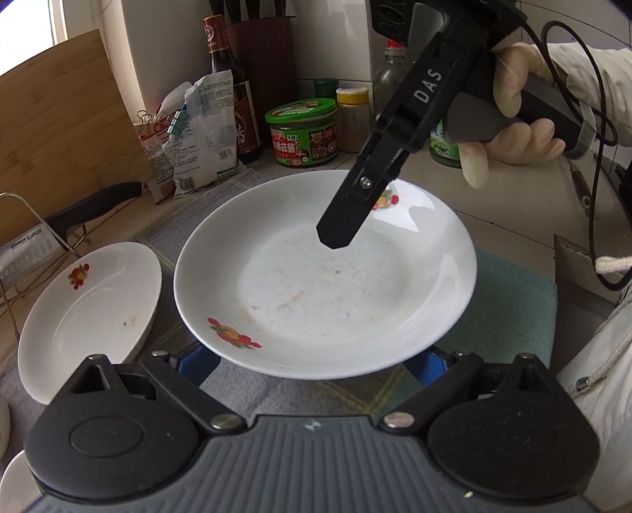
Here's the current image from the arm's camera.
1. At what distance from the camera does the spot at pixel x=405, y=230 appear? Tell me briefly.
In camera coordinates, the spot at pixel x=405, y=230 has a depth of 183 mm.
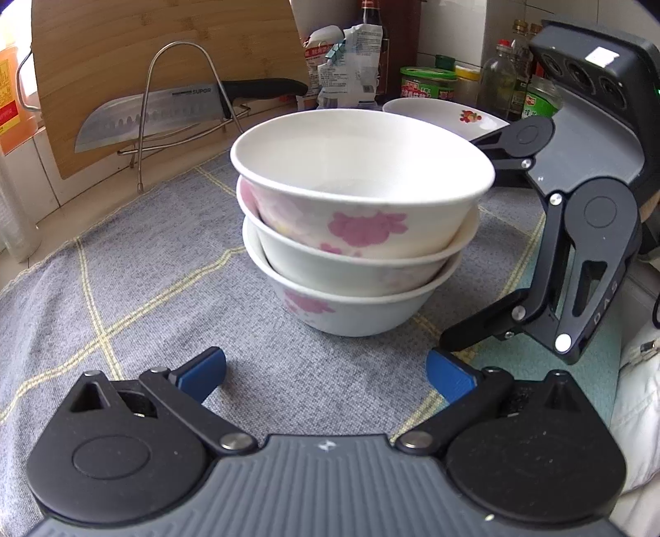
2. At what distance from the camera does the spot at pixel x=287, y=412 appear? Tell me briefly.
In camera coordinates, the spot at pixel x=287, y=412 has a depth of 129 mm.
